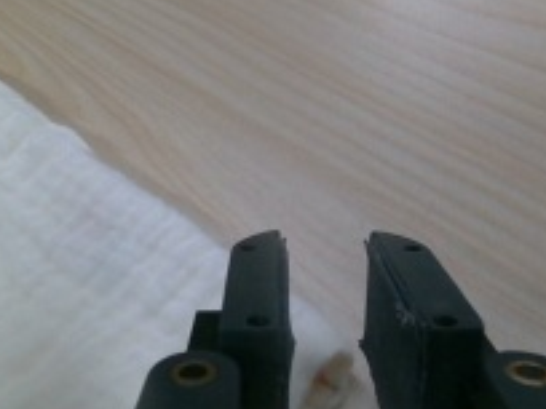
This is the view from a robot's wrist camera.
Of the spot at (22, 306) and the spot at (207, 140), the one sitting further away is the spot at (207, 140).
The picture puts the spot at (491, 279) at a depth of 13.6 centimetres.
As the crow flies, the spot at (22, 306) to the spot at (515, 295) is 12.5 centimetres.
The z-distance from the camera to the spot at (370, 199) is 15.7 centimetres.
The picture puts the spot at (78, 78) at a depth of 21.3 centimetres.
